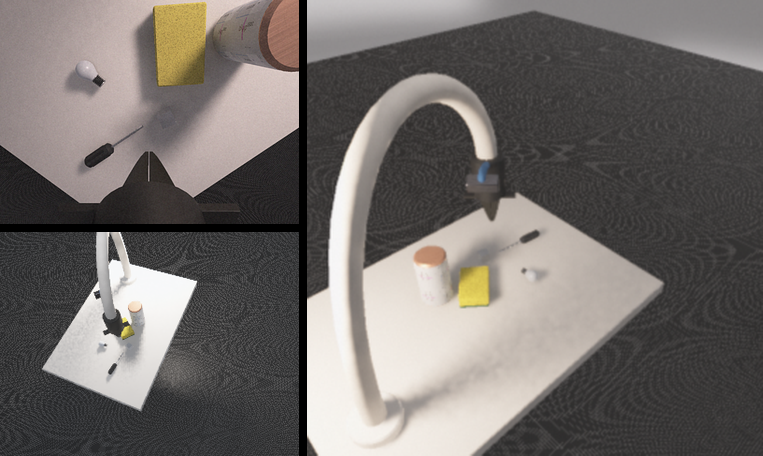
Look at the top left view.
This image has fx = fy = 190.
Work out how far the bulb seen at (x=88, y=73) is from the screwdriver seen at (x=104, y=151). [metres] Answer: About 0.125m.
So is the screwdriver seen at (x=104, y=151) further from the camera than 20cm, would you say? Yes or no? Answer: Yes.
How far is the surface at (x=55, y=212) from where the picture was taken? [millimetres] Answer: Estimated at 1589mm.
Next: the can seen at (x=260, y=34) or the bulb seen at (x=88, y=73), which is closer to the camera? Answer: Going with the can.
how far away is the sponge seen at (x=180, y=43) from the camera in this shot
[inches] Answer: I'd estimate 9.1in.
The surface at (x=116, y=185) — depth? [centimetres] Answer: The camera is 34.2cm from the surface at (x=116, y=185).
